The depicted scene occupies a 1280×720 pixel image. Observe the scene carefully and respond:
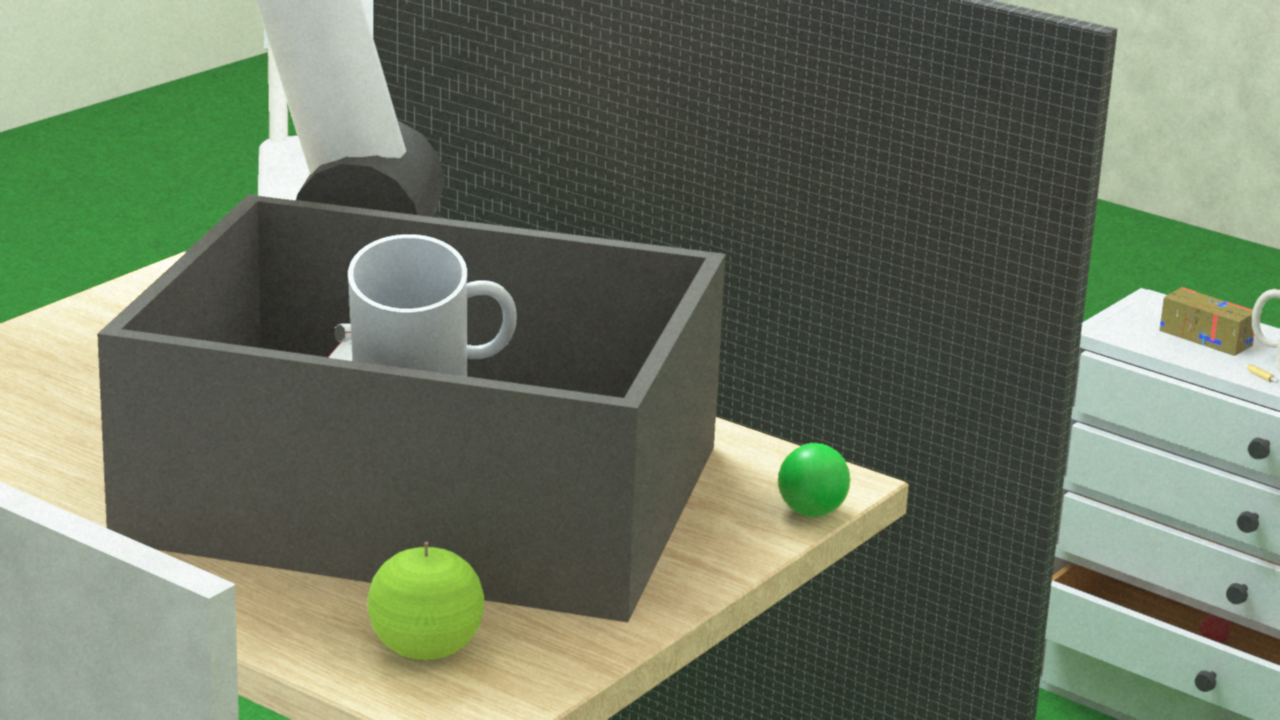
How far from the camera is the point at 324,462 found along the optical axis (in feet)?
6.207

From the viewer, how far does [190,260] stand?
2.026 metres

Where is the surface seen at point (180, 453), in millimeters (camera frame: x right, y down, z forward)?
(-335, 68, 1917)

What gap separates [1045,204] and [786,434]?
38.1 cm

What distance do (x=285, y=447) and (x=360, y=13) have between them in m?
0.449

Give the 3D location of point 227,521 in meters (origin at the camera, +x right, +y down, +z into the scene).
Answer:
(-0.303, 0.118, 1.931)

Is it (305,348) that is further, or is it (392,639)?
(305,348)

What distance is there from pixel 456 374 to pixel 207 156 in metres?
3.558

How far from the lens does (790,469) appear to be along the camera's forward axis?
6.637ft

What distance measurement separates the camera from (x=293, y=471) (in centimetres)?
190.1

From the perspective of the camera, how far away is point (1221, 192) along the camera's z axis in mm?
5198

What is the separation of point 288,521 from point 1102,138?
0.769 m

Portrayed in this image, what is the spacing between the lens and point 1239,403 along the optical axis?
3264mm

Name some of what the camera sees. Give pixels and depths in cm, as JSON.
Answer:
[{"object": "ball", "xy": [814, 480], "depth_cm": 201.3}]

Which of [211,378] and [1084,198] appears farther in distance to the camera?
[1084,198]

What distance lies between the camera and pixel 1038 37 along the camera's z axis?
86.53 inches

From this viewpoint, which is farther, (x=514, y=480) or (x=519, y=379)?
(x=519, y=379)

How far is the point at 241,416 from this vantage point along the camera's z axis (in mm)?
1893
